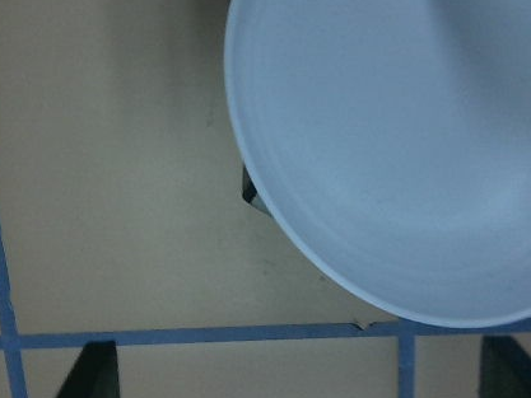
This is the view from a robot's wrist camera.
* **EE vertical move in image to aim at the blue plate at (x=436, y=85):** up
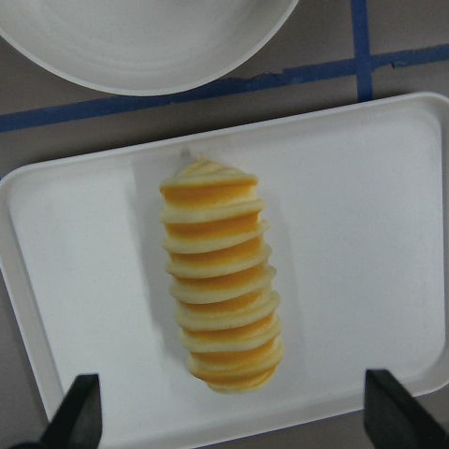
* **EE vertical move in image to aim at the white tray at (x=363, y=234):** up
